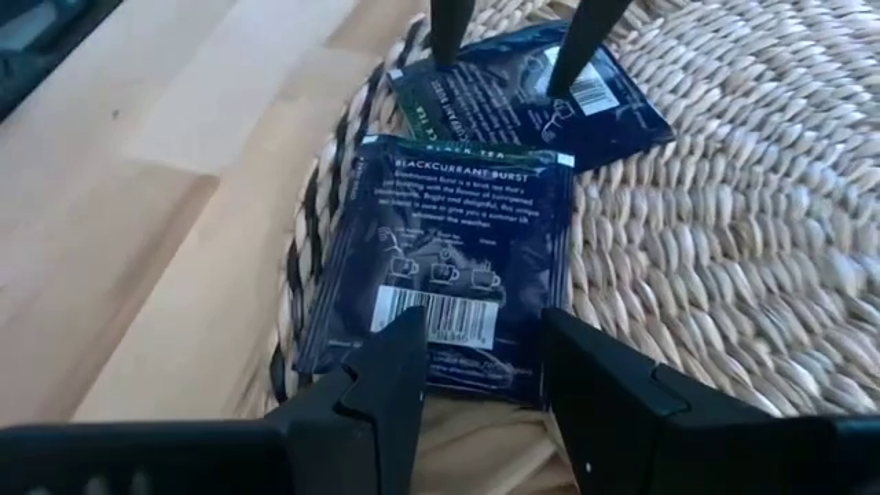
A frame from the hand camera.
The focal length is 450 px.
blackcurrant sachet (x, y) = (447,234)
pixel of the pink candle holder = Can't see any pink candle holder
